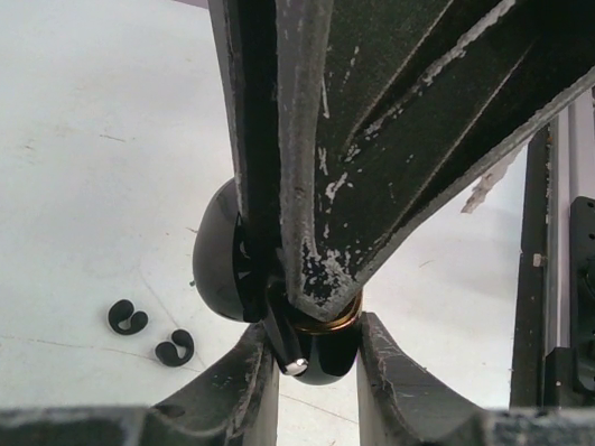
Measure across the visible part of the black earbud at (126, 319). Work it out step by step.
Real size ≈ 2.6 cm
Opposite edges: (113, 305), (138, 331)
Size in the image = √((138 - 113)² + (331 - 305)²) = 36 px
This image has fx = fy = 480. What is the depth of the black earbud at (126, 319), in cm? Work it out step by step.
Distance from the camera = focal length × real size / size in the image = 480 × 2.6 / 36 = 34.7 cm
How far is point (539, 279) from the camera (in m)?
0.420
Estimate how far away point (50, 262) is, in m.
0.367
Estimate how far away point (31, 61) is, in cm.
49.6
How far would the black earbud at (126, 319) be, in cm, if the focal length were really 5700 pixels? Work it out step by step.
Distance from the camera = focal length × real size / size in the image = 5700 × 2.6 / 36 = 411.7 cm
